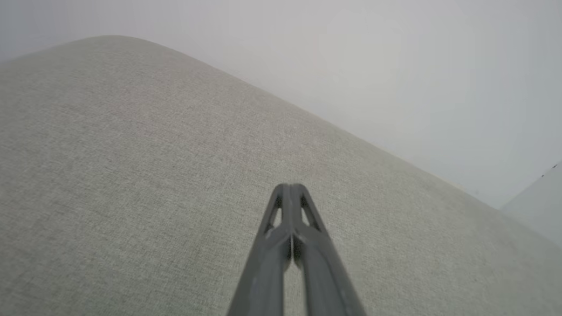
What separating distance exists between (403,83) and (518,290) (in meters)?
0.433

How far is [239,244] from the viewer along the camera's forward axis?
0.206m

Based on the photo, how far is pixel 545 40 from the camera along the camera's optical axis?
496 mm

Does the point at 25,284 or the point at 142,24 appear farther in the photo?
the point at 142,24

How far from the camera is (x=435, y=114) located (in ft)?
2.022

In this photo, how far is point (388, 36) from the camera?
530 mm

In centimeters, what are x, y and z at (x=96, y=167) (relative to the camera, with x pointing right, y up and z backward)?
(-14.2, -0.7, -20.8)

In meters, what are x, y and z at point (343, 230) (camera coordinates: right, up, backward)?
(0.060, -0.069, -0.256)

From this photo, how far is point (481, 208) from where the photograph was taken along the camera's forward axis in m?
0.461

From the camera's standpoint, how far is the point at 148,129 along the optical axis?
0.857ft

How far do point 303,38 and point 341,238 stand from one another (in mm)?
448

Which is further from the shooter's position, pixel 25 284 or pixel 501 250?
pixel 501 250

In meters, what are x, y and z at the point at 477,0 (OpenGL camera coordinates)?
(0.375, 0.301, -0.472)

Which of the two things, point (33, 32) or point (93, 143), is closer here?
point (93, 143)

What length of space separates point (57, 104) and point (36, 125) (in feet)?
0.118

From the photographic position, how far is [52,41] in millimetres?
608

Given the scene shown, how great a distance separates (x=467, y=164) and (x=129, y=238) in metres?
0.779

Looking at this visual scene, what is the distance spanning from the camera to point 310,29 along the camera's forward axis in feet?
1.775

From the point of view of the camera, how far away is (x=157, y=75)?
0.353 metres

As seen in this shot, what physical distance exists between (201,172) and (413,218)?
25.2 cm

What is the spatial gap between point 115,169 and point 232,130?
0.425 ft

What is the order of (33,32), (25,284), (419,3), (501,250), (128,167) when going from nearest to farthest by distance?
(25,284), (128,167), (501,250), (419,3), (33,32)

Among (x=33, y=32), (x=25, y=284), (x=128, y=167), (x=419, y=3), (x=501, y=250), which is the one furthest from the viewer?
(x=33, y=32)
